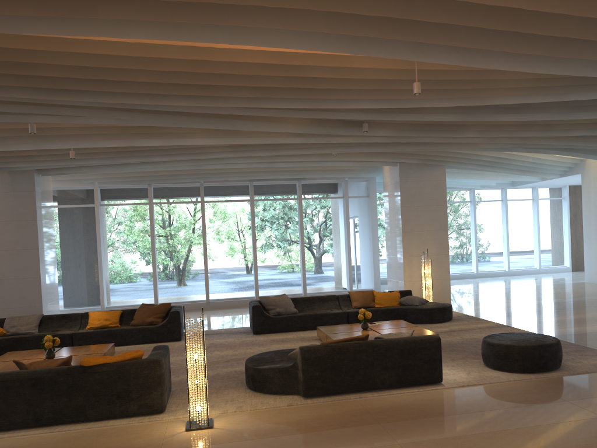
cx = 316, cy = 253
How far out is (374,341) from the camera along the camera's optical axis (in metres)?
5.90

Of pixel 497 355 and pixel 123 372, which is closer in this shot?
pixel 123 372

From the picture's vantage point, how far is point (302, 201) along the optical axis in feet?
49.5

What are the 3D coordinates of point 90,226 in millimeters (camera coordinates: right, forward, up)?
(-6089, 13945, 734)

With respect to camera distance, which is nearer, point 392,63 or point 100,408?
point 100,408

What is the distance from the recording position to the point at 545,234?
21.0m

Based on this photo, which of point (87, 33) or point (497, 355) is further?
point (497, 355)

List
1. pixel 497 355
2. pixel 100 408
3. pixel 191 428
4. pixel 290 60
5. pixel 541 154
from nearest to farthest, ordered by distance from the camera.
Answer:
pixel 191 428
pixel 100 408
pixel 290 60
pixel 497 355
pixel 541 154

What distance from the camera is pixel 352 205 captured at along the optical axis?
15.4m

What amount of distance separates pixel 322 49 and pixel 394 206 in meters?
8.74

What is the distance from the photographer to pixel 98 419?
17.4 feet

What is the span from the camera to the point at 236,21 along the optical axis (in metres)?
4.31

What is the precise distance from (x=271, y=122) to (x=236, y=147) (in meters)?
2.32

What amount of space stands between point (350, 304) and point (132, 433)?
21.3ft

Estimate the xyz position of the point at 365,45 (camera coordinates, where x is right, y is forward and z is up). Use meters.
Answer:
(0.47, 4.94, 1.99)

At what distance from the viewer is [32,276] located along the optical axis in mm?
11227

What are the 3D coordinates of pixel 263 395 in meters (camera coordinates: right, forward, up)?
(-0.60, 5.93, -1.63)

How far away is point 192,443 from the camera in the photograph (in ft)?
15.2

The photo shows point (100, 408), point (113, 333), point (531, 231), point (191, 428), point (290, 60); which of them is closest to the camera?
point (191, 428)

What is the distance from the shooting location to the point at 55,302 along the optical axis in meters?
12.2

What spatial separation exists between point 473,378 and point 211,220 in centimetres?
998

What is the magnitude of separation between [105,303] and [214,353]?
6.90m

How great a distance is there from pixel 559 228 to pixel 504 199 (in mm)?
2834
